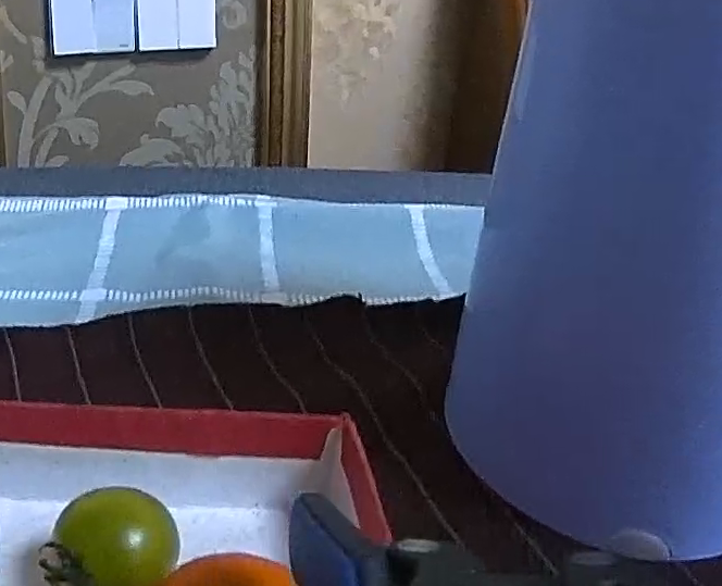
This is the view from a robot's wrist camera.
Which lies at a shorter distance from the camera: the dark striped cloth at 277,361 or the spot at pixel 199,524? Answer in JSON. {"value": "spot at pixel 199,524"}
Which is nearest the camera out of the spot at pixel 669,215 and the spot at pixel 287,35? Answer in JSON. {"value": "spot at pixel 669,215"}
What is the distance between the camera and the spot at pixel 127,533, in cm? Answer in JSON. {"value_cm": 19.1}
